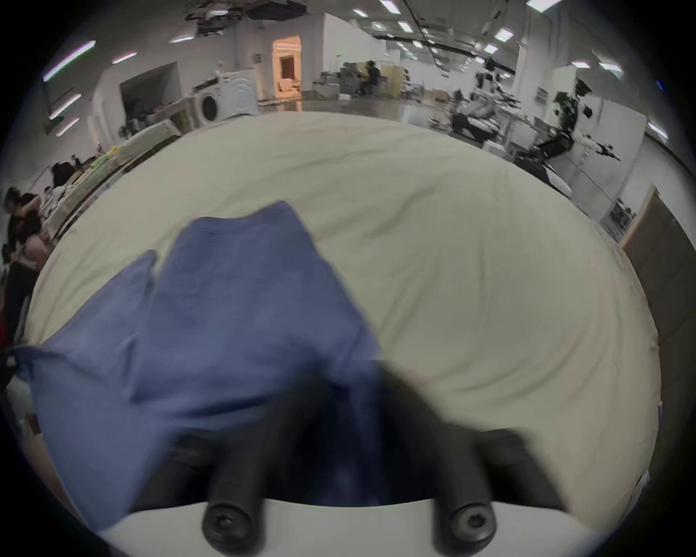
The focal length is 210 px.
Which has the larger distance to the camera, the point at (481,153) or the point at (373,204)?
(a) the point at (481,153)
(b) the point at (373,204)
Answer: a
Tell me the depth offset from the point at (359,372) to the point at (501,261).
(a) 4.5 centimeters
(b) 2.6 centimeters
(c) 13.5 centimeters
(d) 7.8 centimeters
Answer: d
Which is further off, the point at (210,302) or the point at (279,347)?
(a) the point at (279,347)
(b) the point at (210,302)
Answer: b
